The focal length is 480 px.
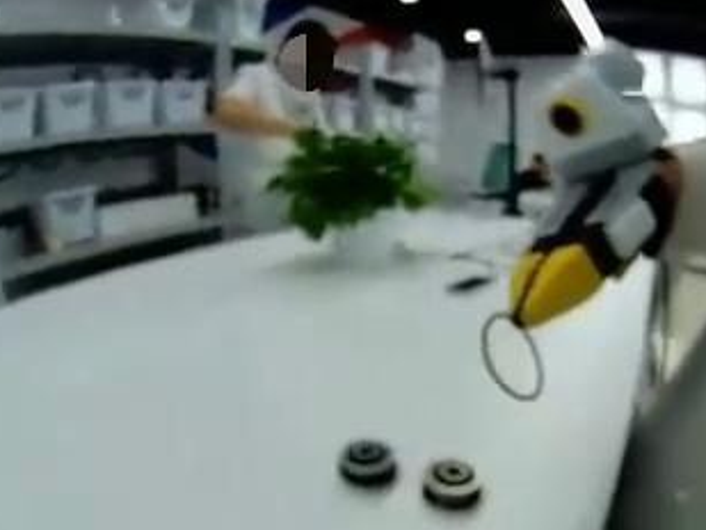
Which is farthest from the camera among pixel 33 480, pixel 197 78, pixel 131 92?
pixel 197 78

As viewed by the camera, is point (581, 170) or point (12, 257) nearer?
point (581, 170)

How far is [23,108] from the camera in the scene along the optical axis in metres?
1.740

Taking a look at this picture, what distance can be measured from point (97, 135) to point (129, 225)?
2.145 ft

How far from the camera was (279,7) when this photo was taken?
11.552 ft

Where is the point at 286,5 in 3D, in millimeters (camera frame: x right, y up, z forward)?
(-536, 2161, 3577)

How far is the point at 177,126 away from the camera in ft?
7.767

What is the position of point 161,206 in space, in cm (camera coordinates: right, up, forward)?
(-111.8, 37.6, 270.0)

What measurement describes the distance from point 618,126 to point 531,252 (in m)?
0.095

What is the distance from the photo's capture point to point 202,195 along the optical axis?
310.1cm

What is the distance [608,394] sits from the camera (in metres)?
0.454

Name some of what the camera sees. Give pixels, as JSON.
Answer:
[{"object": "ring", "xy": [487, 346]}]

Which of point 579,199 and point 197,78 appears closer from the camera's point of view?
point 579,199

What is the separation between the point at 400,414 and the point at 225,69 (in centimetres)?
261.9

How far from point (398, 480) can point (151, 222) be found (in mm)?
2647

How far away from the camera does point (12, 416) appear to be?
42.1 cm

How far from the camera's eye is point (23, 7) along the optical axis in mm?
2103

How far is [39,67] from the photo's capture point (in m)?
2.167
